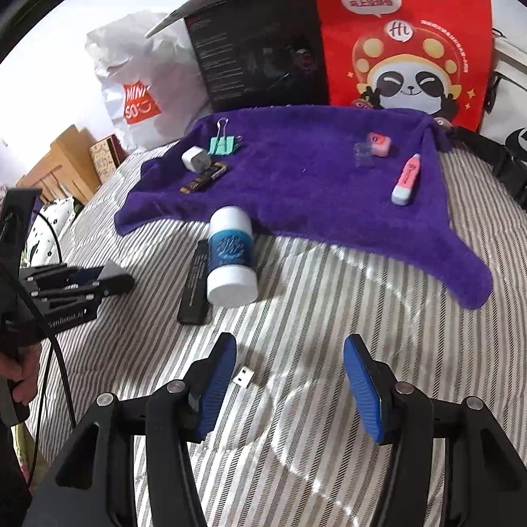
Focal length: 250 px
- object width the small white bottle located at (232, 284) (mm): 32
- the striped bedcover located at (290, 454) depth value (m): 0.122
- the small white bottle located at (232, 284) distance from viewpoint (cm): 15.9
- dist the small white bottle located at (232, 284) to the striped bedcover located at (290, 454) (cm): 11.5
